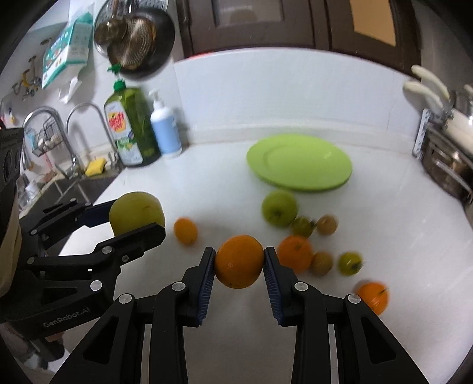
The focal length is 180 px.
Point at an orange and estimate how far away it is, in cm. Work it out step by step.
Location: (239, 261)
Edges: (239, 234), (239, 289)
Apparent span = 289 − 234 = 55 px
Physical span ≈ 3.4 cm
Depth = focal length × physical span ÷ apparent span = 180 × 3.4 ÷ 55 = 11.1 cm
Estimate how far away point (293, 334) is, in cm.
14.2
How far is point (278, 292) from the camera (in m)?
0.072
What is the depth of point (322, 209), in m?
0.262
